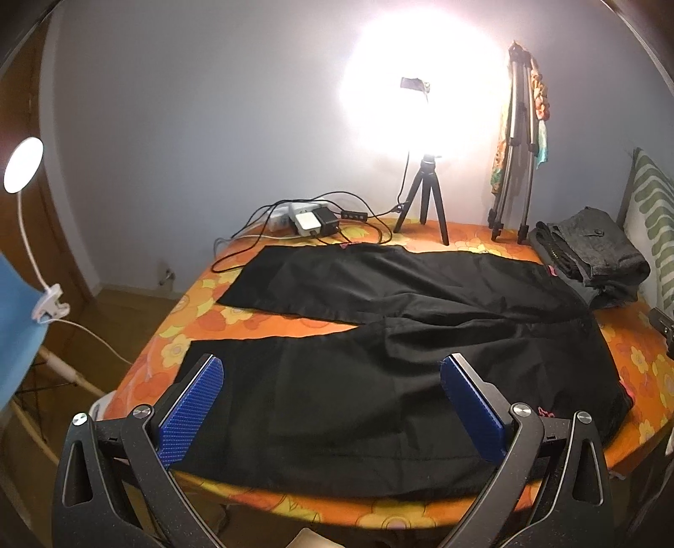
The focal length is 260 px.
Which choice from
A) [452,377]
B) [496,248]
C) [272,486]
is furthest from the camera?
[496,248]

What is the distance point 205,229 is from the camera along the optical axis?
75.5 centimetres

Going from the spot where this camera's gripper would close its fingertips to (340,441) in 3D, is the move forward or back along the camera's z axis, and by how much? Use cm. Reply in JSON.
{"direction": "forward", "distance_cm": 8.0}

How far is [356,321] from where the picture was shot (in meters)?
0.347

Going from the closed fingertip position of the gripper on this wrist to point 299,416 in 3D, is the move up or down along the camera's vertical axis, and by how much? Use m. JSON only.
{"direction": "down", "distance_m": 0.108}

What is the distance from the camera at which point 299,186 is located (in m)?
0.626

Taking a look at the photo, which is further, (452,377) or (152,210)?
(152,210)

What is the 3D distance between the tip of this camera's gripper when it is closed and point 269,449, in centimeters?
16.4

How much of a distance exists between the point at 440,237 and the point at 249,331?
17.70 inches

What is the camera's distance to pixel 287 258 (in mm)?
508

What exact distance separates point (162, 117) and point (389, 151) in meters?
0.676

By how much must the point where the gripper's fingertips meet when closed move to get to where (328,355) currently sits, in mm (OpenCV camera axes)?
(-4, 58, 172)

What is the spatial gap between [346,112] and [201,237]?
596 millimetres

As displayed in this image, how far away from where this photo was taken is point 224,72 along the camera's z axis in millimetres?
465

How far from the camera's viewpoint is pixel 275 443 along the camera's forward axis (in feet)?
0.697

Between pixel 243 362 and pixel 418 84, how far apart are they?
0.611 m

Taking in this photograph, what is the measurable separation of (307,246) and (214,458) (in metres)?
0.433

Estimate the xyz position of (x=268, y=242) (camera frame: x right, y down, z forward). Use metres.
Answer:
(-0.149, -0.082, 0.581)

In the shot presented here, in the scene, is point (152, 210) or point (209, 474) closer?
point (209, 474)

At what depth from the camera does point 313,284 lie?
0.423 m

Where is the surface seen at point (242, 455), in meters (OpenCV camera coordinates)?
(-0.089, 0.175, 0.199)

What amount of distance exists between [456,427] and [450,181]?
1.749 ft

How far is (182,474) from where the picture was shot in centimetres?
17.6

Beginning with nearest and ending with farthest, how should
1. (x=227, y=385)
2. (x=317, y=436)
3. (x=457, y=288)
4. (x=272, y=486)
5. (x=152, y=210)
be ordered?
(x=272, y=486), (x=317, y=436), (x=227, y=385), (x=457, y=288), (x=152, y=210)

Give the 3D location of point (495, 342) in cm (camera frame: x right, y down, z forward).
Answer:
(20.3, 8.1, 27.0)

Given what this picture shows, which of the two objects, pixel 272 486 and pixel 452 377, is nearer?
pixel 452 377

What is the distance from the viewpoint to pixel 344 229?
601 mm
